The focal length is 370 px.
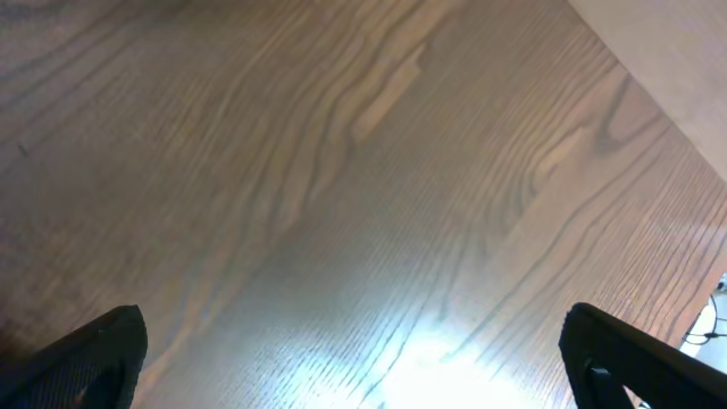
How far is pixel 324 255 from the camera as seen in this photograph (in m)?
0.35

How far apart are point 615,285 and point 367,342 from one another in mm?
296

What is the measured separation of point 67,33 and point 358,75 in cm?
24.5

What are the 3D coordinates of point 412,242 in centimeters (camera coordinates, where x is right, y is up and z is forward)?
(5.2, -3.9, 36.7)

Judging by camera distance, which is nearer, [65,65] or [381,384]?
[65,65]

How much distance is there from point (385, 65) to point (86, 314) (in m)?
0.35

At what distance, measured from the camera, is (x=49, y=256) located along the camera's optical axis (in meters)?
0.30

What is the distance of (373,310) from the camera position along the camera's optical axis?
360 millimetres

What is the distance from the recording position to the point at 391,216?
362 millimetres

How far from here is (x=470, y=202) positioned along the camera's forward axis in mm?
379

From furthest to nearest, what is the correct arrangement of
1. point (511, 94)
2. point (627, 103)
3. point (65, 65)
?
point (627, 103)
point (511, 94)
point (65, 65)

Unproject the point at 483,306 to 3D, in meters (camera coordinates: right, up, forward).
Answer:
(0.129, -0.108, 0.385)

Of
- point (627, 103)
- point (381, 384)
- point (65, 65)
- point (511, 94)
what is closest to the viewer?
point (65, 65)

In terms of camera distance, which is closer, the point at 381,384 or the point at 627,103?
the point at 381,384

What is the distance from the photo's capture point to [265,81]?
13.15 inches

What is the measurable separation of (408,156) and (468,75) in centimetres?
10.6

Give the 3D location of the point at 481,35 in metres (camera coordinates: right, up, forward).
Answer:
(0.125, 0.173, 0.378)

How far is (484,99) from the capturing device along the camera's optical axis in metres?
0.38

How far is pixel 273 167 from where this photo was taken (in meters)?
0.34

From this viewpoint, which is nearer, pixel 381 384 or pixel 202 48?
pixel 202 48

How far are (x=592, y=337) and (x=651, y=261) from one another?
0.46 meters

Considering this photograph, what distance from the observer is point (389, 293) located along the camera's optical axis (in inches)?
14.29

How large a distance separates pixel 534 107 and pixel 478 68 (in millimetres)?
75
